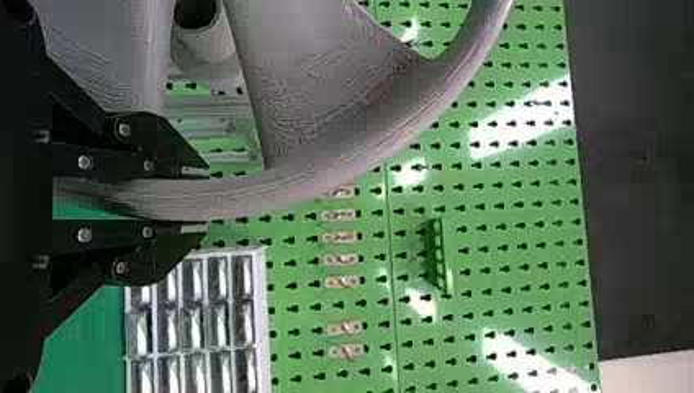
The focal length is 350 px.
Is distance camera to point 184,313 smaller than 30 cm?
No.
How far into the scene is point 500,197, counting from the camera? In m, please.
About 0.793 m.
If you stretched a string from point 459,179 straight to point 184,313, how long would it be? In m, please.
About 0.599 m.
